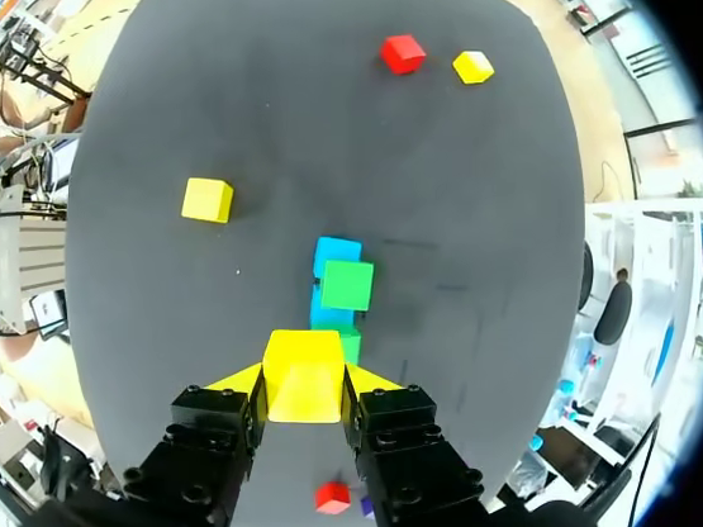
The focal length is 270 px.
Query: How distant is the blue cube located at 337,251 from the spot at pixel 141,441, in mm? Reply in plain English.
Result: Measured in 3D, the distance from the spot at pixel 141,441 to the blue cube located at 337,251 is 336 millimetres.
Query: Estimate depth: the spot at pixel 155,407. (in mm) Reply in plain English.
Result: The range from the camera to the spot at pixel 155,407 is 200 millimetres.
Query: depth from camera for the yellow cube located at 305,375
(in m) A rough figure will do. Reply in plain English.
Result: In camera coordinates, the yellow cube located at 305,375 has a depth of 0.09 metres.
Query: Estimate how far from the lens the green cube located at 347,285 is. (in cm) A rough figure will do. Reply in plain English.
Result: Measured from the camera, the green cube located at 347,285 is 17 centimetres away.
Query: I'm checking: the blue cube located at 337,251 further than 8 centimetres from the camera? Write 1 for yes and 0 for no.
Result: 1
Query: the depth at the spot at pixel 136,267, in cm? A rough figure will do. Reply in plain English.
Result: From where the picture was taken, the spot at pixel 136,267 is about 19 centimetres away.
